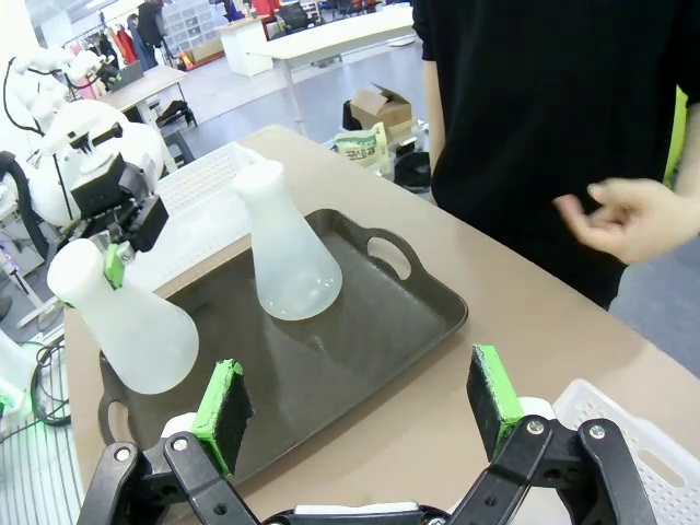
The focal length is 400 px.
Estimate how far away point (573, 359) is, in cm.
35.6
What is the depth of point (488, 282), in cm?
45.2
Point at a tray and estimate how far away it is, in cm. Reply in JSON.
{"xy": [312, 369], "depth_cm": 41.1}
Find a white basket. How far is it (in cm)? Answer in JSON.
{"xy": [582, 404], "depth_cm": 26.3}
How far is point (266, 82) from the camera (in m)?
4.280
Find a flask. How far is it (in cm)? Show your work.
Pixel: (298, 272)
Edges: (272, 160), (307, 317)
Apparent span = sqrt((307 - 272)**2 + (317 - 160)**2) = 161 px
Actual span ~ 17.5 cm
Depth = focal length * actual span / apparent span = 400 * 17.5 / 161 = 43.5 cm
